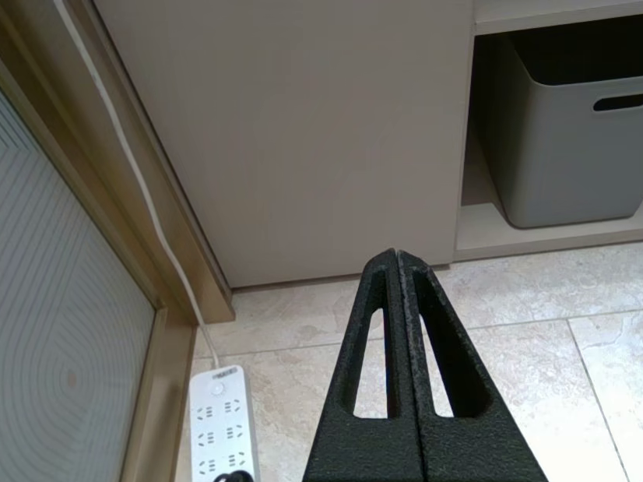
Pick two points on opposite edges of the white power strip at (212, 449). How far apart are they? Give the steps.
True size ≈ 9.6 cm
Edge pixels: (190, 452), (255, 444)
Size in pixels = √((255 − 190)² + (452 − 444)²) = 65 px
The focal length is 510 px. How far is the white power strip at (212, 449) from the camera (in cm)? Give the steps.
Distance = focal length × true size / size in pixels = 510 × 9.6 / 65 = 75.3 cm
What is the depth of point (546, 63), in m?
0.949
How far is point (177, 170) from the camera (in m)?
0.711
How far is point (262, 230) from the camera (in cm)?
82.1
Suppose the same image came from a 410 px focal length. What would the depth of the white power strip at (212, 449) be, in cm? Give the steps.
Distance = focal length × true size / size in pixels = 410 × 9.6 / 65 = 60.6 cm
